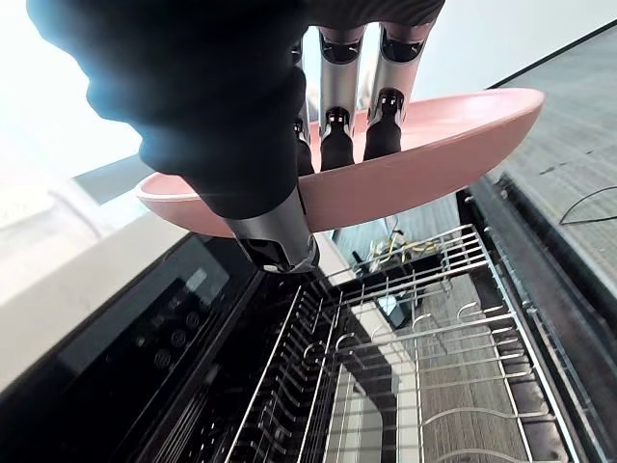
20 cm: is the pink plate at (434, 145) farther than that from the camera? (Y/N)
N
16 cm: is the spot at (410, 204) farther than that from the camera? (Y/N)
N
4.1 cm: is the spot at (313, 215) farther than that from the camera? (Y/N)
Y
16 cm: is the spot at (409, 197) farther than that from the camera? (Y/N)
N
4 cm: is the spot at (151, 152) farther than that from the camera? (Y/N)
Y
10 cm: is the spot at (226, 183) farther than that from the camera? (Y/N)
N
